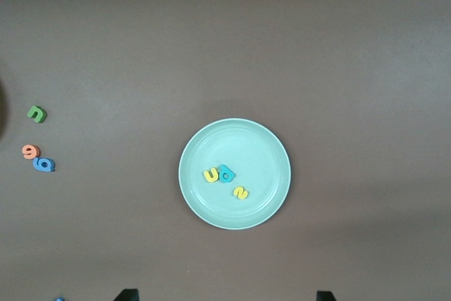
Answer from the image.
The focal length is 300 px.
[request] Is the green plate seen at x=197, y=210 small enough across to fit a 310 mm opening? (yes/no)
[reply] Yes.
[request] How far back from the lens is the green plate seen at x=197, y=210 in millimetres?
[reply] Approx. 550 mm.
